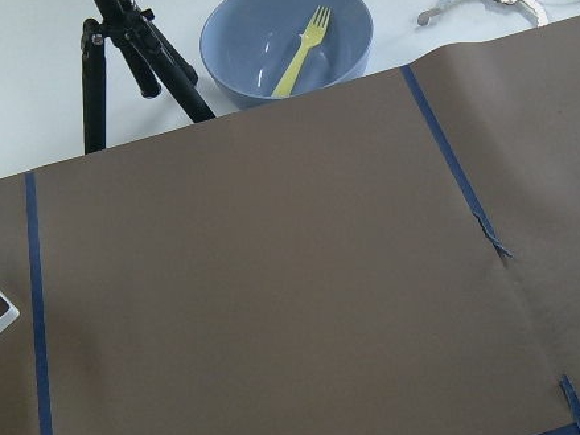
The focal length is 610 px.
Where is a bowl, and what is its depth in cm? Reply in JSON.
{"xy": [250, 35], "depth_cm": 73.3}
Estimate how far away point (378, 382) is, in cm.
48.6
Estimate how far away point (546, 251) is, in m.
0.528
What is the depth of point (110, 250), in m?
0.562
